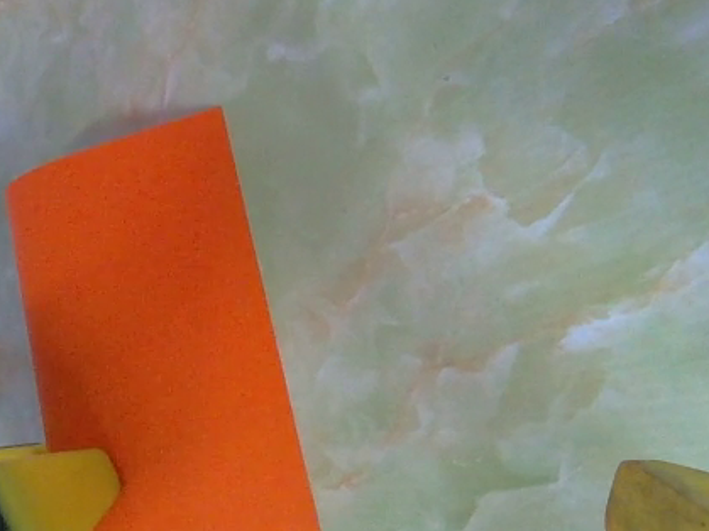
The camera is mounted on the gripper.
Query: Determine whether the thin orange-red paper sheet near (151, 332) is within 9.7 centimetres of the end-effector fingertips.
Result: no
